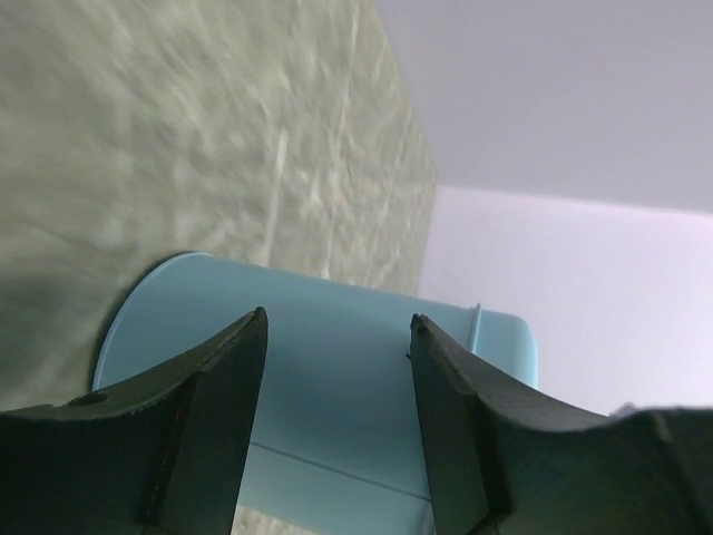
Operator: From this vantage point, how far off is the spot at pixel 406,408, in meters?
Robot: 0.152 m
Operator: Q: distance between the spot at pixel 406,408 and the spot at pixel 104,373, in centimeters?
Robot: 12.0 cm
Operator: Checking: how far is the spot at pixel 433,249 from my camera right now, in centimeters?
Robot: 94.4 cm
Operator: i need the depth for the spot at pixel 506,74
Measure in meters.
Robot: 0.486 m
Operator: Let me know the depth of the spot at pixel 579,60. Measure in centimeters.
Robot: 43.9 cm
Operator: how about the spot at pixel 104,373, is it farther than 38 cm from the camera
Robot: no
